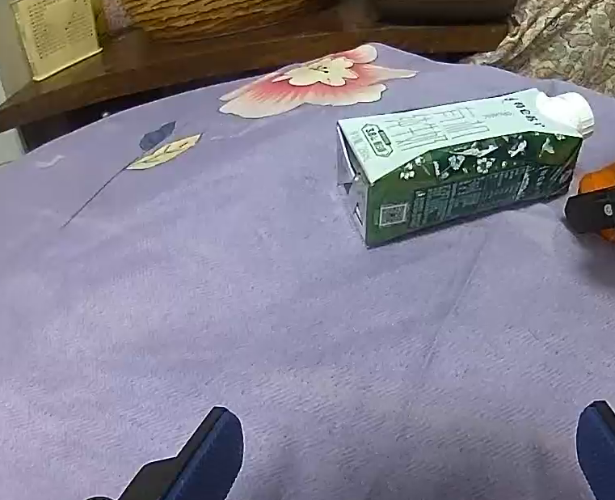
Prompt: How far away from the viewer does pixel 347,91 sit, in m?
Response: 0.337 m

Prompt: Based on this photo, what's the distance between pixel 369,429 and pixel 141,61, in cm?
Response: 66.5 cm

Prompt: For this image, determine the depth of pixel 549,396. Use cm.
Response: 15.4 cm

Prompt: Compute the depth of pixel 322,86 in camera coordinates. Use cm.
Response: 35.1 cm

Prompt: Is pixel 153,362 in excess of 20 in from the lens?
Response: no

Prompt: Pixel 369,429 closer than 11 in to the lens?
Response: yes

